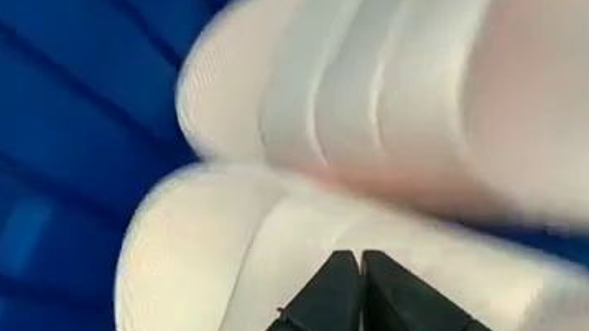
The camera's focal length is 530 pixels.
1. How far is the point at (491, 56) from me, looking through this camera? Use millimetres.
154 millimetres.
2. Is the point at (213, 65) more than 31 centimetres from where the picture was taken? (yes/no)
No.
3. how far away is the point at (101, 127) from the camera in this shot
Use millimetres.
185 millimetres.
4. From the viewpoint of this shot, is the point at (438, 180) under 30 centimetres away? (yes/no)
Yes.
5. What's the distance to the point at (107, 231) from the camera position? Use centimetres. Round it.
19 centimetres.
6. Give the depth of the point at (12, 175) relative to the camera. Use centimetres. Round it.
16 centimetres.
